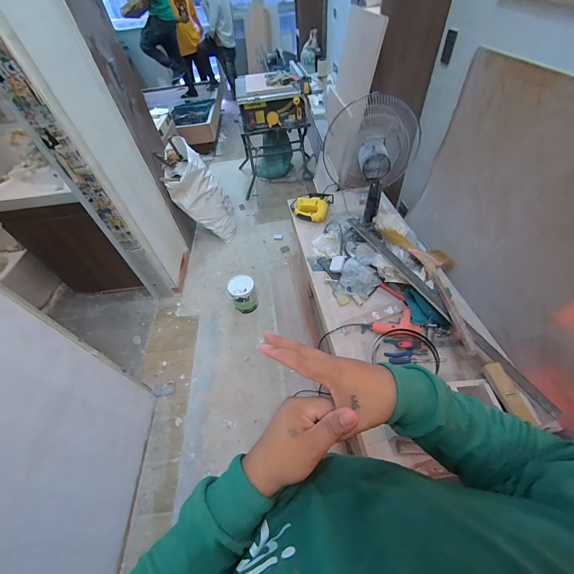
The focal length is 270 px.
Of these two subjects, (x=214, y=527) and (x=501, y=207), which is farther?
(x=501, y=207)

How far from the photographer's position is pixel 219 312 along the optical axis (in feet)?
5.823

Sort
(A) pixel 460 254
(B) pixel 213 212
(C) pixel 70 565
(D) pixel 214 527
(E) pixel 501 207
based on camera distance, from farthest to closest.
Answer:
(B) pixel 213 212 → (A) pixel 460 254 → (E) pixel 501 207 → (C) pixel 70 565 → (D) pixel 214 527

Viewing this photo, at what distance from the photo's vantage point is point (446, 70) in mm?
1255

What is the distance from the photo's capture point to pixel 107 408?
106.6 cm

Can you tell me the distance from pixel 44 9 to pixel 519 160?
1879 millimetres

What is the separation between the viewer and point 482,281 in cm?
114.7

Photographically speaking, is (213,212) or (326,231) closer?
(326,231)

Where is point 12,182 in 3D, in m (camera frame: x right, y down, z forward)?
(-1.568, -0.595, 1.518)

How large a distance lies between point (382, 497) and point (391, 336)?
2.637 ft

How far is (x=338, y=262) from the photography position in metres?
1.219

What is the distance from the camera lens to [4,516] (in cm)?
72.2

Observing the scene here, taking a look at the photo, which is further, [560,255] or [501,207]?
[501,207]

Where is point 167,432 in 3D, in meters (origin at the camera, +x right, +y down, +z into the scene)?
(-0.615, 0.749, 1.366)

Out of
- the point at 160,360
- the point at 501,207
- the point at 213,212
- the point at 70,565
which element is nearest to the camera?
the point at 70,565

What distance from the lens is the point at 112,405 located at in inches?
43.28

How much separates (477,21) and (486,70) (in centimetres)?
22.8

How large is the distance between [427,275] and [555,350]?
45.9cm

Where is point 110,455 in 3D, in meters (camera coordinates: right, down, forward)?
(-0.684, 0.650, 1.029)

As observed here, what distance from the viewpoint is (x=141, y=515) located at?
3.873 ft

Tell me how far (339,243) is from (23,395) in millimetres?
1296

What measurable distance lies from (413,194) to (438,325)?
97.6cm

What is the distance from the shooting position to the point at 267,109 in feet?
6.946
